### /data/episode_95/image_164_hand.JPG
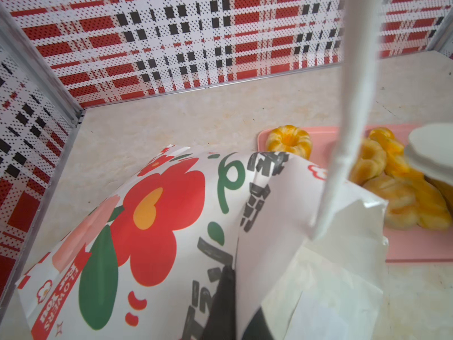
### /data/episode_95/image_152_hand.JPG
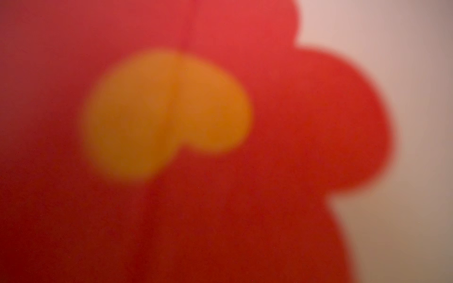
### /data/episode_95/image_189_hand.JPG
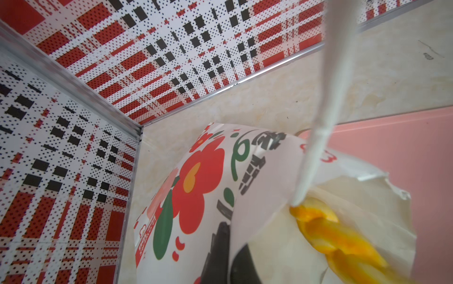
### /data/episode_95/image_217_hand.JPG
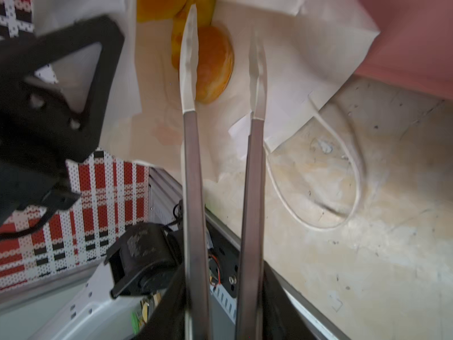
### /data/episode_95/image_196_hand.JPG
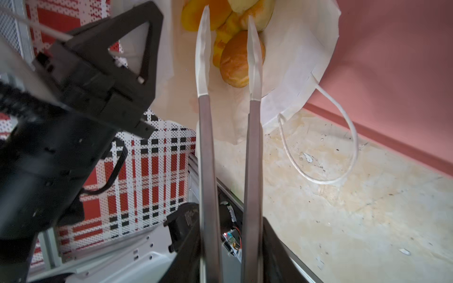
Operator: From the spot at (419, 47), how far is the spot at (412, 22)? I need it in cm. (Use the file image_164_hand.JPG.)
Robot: About 11.0 cm.
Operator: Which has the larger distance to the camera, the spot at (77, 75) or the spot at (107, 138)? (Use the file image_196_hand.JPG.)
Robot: The spot at (107, 138).
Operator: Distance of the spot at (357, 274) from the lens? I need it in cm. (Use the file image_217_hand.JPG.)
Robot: About 17.5 cm.
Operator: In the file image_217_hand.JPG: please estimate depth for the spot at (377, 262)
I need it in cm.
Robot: About 16.3 cm.
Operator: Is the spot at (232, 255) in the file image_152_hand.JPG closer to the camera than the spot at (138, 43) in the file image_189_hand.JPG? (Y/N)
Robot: Y.
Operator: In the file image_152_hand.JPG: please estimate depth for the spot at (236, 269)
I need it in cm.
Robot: About 5.6 cm.
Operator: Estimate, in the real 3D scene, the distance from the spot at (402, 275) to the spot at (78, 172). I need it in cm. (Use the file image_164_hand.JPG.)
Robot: About 59.5 cm.
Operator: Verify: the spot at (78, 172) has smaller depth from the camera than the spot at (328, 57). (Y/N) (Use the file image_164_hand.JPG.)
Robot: Y.
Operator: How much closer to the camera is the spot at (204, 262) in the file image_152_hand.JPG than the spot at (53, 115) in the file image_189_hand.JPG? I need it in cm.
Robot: 31.2 cm.
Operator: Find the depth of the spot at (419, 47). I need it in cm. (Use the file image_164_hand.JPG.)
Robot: About 62.5 cm.
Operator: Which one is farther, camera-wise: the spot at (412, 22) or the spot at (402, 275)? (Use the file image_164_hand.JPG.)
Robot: The spot at (412, 22).
